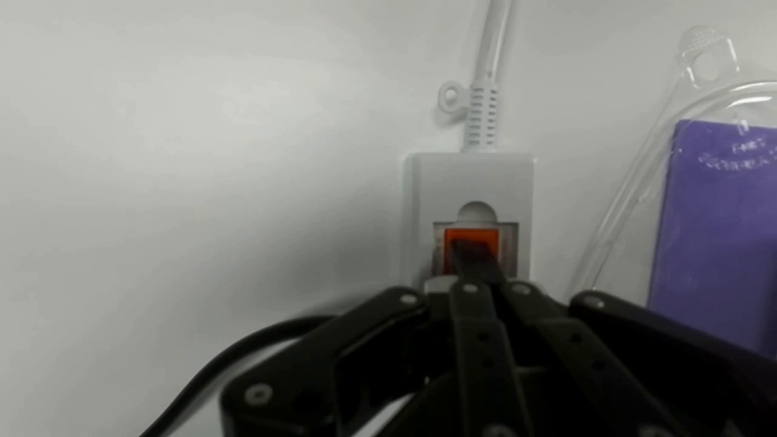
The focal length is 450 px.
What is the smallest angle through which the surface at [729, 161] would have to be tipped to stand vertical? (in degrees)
88

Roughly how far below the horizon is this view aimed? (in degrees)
83

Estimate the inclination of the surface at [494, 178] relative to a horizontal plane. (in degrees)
10

